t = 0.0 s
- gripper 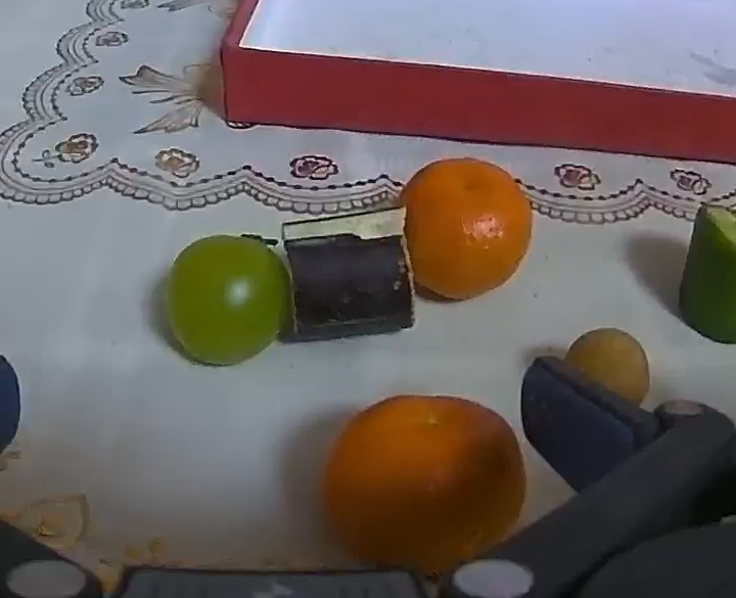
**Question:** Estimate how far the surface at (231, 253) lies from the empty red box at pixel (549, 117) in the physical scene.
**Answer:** 151mm.

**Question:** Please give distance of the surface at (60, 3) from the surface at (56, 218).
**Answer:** 206mm.

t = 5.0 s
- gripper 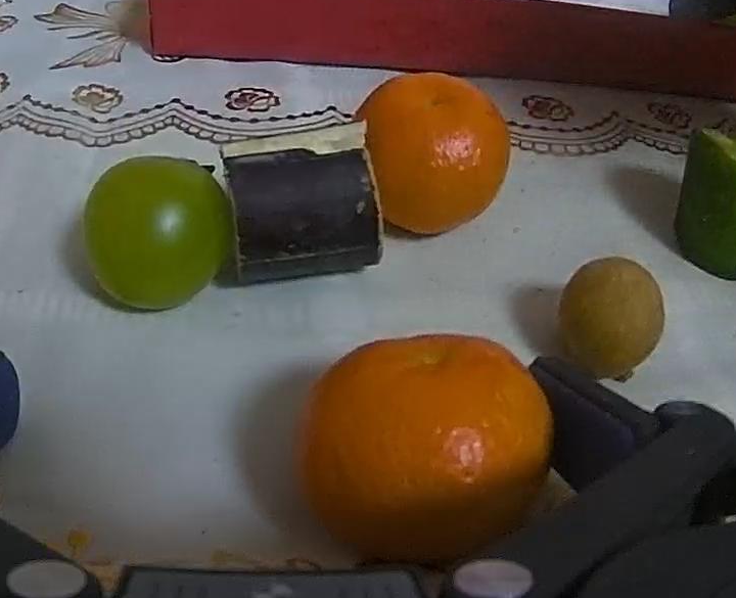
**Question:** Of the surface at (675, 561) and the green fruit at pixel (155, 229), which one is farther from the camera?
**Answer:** The green fruit at pixel (155, 229).

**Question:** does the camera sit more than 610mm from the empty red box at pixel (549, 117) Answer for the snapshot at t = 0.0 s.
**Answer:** No.

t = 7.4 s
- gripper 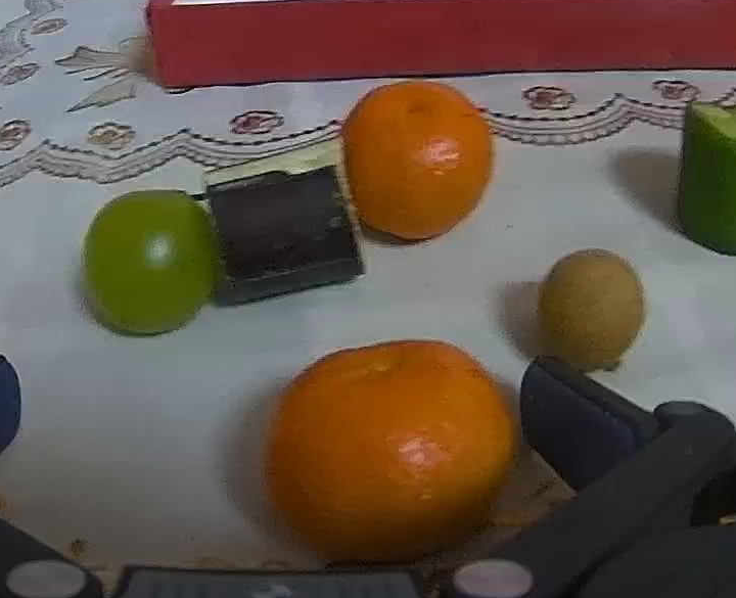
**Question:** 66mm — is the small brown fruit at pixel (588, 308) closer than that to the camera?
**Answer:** No.

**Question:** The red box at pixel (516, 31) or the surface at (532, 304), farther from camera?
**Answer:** The red box at pixel (516, 31).

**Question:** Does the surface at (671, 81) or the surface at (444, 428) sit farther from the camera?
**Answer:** The surface at (671, 81).

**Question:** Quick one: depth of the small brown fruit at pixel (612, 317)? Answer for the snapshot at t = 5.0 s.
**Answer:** 156mm.

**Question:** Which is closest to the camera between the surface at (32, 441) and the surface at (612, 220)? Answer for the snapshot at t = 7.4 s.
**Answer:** The surface at (32, 441).

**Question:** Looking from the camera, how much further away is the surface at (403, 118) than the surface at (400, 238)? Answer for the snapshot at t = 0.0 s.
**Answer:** 90mm.

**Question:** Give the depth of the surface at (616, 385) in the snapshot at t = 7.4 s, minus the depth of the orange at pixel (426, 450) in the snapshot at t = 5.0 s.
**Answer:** 53mm.

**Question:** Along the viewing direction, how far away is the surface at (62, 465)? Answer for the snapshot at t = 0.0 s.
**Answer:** 177mm.

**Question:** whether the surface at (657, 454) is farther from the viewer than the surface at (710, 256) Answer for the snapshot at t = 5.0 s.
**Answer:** No.

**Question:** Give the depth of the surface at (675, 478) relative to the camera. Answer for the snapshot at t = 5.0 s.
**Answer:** 82mm.

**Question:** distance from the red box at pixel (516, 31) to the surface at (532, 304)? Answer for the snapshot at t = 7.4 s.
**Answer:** 116mm.

